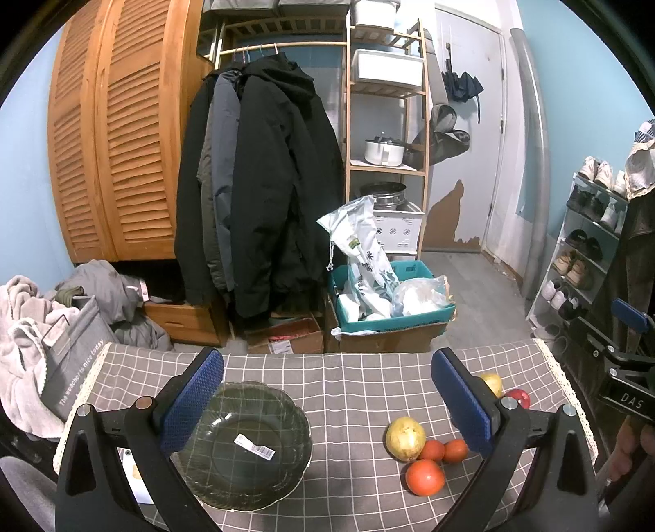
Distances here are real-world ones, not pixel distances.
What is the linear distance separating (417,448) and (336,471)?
12.7 centimetres

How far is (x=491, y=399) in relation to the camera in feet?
0.211

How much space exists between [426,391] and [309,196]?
552 mm

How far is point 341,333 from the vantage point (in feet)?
2.140

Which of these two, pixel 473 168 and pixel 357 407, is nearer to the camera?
pixel 357 407

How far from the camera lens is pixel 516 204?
1.394m

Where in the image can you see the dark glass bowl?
(245,446)

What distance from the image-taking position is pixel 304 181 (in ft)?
2.083

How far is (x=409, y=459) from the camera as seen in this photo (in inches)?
11.55

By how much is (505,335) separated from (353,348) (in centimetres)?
92.3

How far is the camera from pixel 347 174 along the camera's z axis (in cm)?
79.1

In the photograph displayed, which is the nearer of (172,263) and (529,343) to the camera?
(529,343)

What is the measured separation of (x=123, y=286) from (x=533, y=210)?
231.5 centimetres

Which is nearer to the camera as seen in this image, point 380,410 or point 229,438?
point 229,438

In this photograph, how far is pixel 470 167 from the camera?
147.3 centimetres

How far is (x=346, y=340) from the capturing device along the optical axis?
0.665m

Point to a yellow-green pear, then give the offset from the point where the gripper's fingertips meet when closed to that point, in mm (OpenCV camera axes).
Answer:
[405,438], offset (119, 209, 177)

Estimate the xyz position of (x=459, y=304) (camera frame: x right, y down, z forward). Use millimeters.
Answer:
(746, 159, 1262)

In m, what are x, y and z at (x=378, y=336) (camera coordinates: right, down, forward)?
(0.144, 0.167, 0.672)

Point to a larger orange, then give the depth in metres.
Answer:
(424, 477), 0.247 metres
